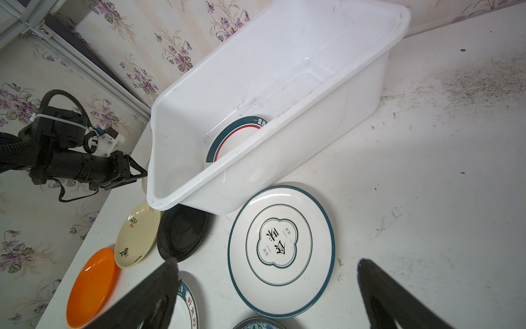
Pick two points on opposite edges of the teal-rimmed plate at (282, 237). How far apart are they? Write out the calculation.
True span ≈ 17.7 cm
Edges: (227, 251), (334, 251)
Span in pixels = 334 - 227 = 107 px
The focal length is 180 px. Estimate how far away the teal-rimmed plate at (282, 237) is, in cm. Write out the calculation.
Distance = focal length × true span / span in pixels = 180 × 17.7 / 107 = 29.8 cm
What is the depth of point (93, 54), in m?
0.66
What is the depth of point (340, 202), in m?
0.29
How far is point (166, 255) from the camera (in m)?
0.38
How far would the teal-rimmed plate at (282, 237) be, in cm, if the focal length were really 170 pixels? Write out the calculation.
Distance = focal length × true span / span in pixels = 170 × 17.7 / 107 = 28.1 cm
